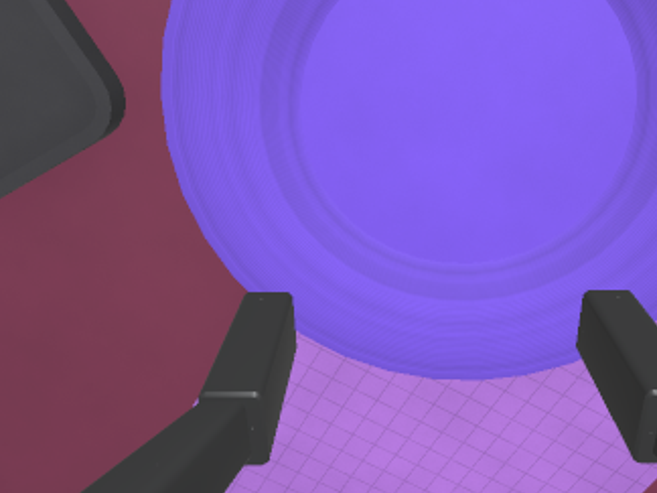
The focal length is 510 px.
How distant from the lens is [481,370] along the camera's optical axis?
210 millimetres

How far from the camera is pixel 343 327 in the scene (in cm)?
21.2

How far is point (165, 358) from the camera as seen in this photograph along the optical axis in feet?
0.839

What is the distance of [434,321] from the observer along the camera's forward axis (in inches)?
8.19

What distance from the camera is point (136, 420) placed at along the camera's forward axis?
0.276 metres

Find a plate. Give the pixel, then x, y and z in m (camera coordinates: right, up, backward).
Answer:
[479,61], at (0.054, 0.065, -0.165)

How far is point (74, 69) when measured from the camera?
194 mm

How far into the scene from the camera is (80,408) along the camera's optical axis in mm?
277

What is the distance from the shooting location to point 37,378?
272 millimetres
